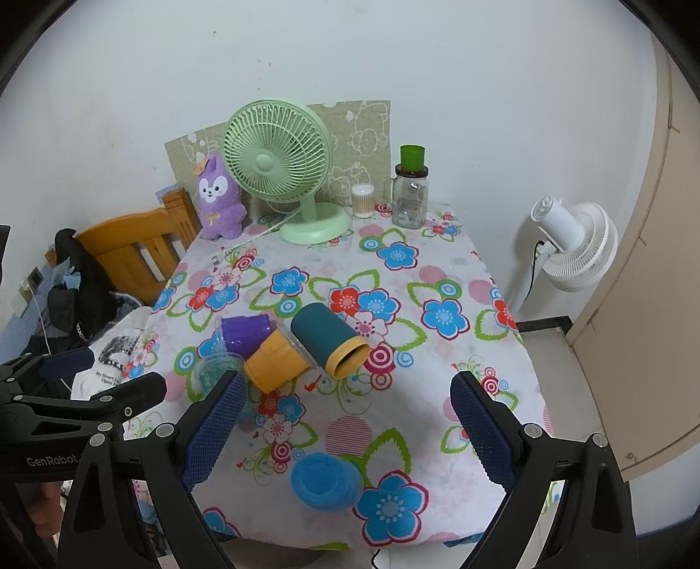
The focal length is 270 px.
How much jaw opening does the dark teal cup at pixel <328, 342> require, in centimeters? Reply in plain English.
The width of the dark teal cup at pixel <328, 342> is 6.5cm.

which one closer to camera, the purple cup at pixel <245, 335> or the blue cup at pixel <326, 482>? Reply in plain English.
Out of the purple cup at pixel <245, 335> and the blue cup at pixel <326, 482>, closest to the camera is the blue cup.

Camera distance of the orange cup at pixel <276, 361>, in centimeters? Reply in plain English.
The range from the camera to the orange cup at pixel <276, 361> is 32.3cm.

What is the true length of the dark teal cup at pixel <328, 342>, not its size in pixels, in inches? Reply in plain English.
The estimate for the length of the dark teal cup at pixel <328, 342> is 4.7in.

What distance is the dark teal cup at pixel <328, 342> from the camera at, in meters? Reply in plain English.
The distance between the lens and the dark teal cup at pixel <328, 342> is 0.340m.

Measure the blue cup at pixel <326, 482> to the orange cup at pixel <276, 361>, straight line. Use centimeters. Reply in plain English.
Measured point to point, the blue cup at pixel <326, 482> and the orange cup at pixel <276, 361> are 16.5cm apart.

